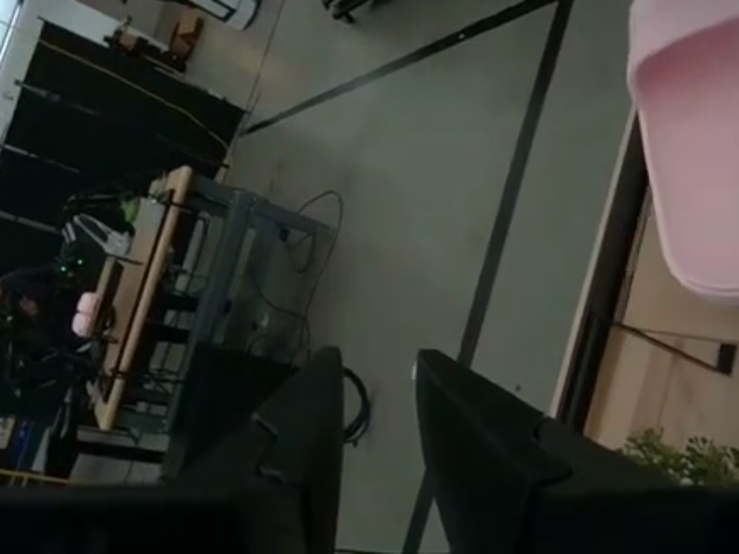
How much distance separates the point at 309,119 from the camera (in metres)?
3.477

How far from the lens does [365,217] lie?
2.642 m

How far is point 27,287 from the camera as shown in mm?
3020

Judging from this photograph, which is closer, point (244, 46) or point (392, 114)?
point (392, 114)

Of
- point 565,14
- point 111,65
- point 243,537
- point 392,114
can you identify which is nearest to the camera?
point 243,537

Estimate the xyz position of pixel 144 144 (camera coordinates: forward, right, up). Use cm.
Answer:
(390.1, -164.6, 96.8)

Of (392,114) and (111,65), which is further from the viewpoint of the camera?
(111,65)

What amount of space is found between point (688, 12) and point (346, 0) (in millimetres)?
3292

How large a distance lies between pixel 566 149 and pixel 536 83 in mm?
344

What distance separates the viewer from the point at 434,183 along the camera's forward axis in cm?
230.4

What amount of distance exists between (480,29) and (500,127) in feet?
1.862

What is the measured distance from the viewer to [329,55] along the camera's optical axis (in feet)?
11.563

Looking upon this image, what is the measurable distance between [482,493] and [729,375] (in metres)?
0.462

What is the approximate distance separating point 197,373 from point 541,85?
1.745 metres

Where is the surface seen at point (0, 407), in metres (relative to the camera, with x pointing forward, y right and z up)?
(3.335, -2.378, -0.842)

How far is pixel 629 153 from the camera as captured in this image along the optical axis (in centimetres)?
57.7

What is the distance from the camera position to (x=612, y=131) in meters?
1.691

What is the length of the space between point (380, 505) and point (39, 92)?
3.503 m

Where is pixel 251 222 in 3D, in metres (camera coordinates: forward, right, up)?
(2.760, -0.603, 0.276)

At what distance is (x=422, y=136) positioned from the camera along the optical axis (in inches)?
97.29

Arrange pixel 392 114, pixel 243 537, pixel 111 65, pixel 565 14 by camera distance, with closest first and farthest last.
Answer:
pixel 243 537, pixel 565 14, pixel 392 114, pixel 111 65

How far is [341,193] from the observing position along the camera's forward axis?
2888 mm

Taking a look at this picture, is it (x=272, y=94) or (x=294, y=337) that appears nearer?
(x=294, y=337)
